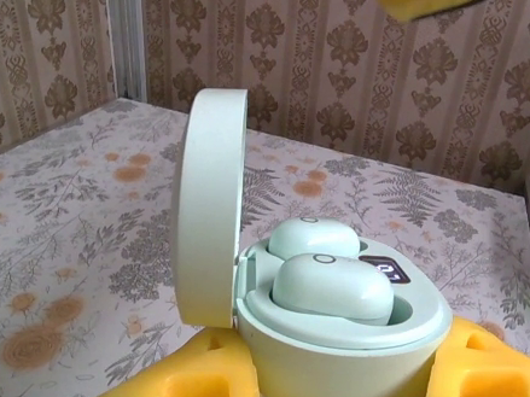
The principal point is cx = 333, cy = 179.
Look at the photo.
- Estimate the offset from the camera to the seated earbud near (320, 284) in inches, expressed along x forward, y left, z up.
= [3.0, 0.1, -0.7]
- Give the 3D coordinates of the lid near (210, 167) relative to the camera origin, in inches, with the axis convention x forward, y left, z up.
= [2.6, 0.7, 0.1]
